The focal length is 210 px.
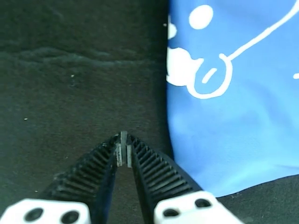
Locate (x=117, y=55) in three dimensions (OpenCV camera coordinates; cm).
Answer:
(-1.7, -3.4, 13.7)

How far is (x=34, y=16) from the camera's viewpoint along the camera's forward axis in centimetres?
12.7

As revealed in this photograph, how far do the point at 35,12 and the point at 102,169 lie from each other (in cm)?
10.1

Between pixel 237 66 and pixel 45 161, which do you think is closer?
pixel 237 66

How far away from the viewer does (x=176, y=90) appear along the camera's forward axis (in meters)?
0.12

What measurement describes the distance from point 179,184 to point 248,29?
0.08 meters

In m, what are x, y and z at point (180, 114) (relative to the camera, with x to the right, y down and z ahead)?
(0.022, 0.003, 0.127)

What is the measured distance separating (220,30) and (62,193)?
103 millimetres

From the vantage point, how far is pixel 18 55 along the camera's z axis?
0.444 ft

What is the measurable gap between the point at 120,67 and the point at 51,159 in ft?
0.31

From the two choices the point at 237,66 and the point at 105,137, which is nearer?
the point at 237,66

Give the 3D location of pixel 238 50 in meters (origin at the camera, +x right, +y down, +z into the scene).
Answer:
(0.050, -0.031, 0.113)

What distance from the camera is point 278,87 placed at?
12.0cm

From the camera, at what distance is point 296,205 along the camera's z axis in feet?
0.64

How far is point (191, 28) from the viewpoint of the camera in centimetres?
11.0

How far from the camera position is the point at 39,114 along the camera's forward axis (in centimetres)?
15.3

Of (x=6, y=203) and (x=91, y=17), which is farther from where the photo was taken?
(x=6, y=203)

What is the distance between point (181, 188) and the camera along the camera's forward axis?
3.29 inches

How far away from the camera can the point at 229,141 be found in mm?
131

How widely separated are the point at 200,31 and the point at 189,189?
7.7 centimetres
